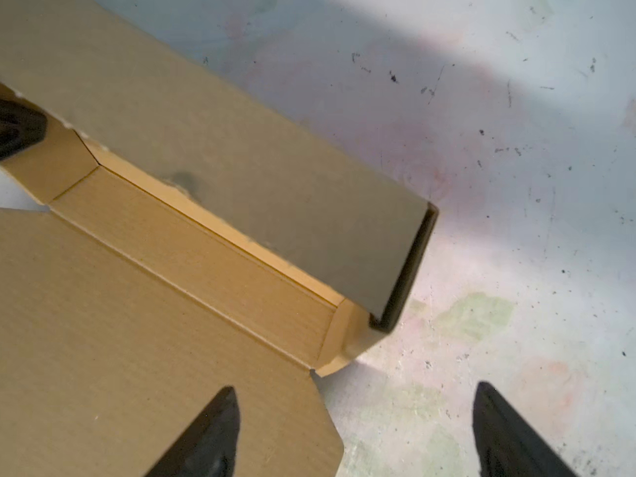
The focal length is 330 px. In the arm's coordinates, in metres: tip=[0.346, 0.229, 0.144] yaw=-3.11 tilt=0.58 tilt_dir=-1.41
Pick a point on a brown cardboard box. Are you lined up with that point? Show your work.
Brown cardboard box: pixel (216, 253)
Spot straight below the gripper: (363, 314)
Error right in the image ≈ -0.098 m
Error up in the image ≈ 0.038 m
Image right, in the arm's axes = (cos(yaw), sin(yaw)) = (cos(-3.11), sin(-3.11)) = (-1.000, -0.032)
Image up, in the arm's axes = (-sin(yaw), cos(yaw)) = (0.032, -1.000)
Move = error right × image right + error up × image up = -0.098 × (-1.000, -0.032) + 0.038 × (0.032, -1.000) = (0.099, -0.035) m
New position = tip + move = (0.346, 0.229) + (0.099, -0.035) = (0.445, 0.194) m
Distance to move = √(0.099² + (-0.035)²) = 0.105 m
Lined up (within 0.02 m)? 0.105 ≥ 0.02, so no
